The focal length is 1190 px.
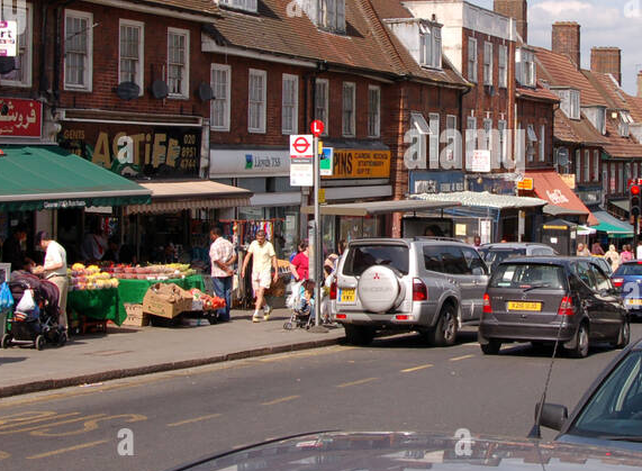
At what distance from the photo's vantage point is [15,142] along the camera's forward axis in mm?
22588

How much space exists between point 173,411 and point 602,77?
62.7 metres

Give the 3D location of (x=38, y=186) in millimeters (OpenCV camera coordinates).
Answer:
(-4679, -839, 20633)

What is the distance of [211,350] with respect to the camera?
63.2 ft

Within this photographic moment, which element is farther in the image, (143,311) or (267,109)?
(267,109)

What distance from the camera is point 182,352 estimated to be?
742 inches

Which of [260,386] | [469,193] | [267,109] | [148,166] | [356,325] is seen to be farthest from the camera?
[469,193]

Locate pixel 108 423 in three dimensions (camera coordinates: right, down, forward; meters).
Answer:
(-2.17, 1.94, 12.74)

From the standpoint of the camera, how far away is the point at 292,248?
3310 cm

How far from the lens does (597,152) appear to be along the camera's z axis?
61725 millimetres

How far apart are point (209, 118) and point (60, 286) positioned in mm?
9546

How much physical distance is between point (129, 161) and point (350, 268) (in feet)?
20.3

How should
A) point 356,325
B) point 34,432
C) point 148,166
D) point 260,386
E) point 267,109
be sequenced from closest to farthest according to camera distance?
point 34,432 < point 260,386 < point 356,325 < point 148,166 < point 267,109

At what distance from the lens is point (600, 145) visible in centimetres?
6011

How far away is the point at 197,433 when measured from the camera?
12.1 meters

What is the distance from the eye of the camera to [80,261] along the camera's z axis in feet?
79.9

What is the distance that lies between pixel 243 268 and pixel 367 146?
10518mm

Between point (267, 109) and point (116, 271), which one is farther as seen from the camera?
point (267, 109)

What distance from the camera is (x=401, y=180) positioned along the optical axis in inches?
1540

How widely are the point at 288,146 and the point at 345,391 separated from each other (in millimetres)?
17627

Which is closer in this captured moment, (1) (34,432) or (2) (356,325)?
(1) (34,432)

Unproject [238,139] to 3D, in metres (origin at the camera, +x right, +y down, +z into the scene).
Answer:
(-2.00, -2.37, 29.90)

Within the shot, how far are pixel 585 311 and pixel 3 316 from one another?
369 inches
